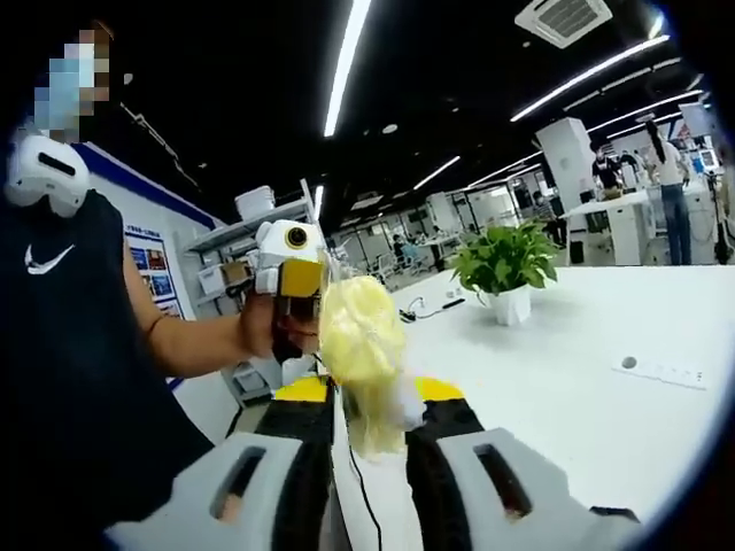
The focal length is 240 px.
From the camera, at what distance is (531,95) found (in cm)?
241.5

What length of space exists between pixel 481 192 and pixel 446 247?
64.46 inches

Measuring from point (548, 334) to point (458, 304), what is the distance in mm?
547

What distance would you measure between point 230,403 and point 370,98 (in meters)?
3.653

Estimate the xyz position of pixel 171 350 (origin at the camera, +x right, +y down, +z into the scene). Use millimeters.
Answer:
(-299, 121, 259)

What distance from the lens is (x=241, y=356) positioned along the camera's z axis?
0.282m

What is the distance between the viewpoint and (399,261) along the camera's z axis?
5.833 meters

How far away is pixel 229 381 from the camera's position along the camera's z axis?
2001 mm

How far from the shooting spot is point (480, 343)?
661 mm

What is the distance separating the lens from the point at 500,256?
2.051ft

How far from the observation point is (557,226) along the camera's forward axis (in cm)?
339.9

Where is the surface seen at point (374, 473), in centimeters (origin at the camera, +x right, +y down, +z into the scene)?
(1.0, 37.3, 32.8)

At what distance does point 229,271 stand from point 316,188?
2.936 m

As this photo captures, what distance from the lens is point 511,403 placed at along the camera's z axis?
37.3 cm

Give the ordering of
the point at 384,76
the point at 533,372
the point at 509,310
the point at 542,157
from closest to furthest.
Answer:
the point at 533,372 → the point at 509,310 → the point at 384,76 → the point at 542,157

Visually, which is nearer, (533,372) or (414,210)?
(533,372)

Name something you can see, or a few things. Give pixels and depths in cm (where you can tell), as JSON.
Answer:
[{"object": "white pot", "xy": [512, 307], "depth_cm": 64.6}, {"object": "round grey button", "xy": [629, 363]}, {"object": "wide white tabletop", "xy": [574, 389]}]

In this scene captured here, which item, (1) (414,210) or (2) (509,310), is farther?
(1) (414,210)
